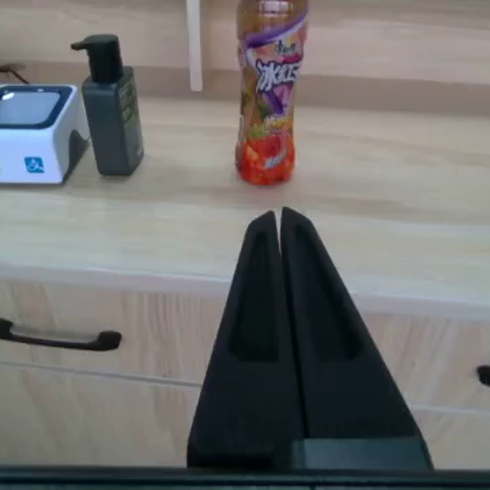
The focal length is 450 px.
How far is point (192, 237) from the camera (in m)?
0.41
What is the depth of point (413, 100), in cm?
63.6
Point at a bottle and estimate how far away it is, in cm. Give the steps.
Pixel: (108, 86)
Opposite edges: (97, 35), (126, 175)
Span in pixels = √((126 - 97)² + (175 - 35)²) = 143 px
Real span ≈ 13.4 cm
Distance from the camera = focal length × real span / span in pixels = 450 × 13.4 / 143 = 42.2 cm
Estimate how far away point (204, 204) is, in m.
0.45
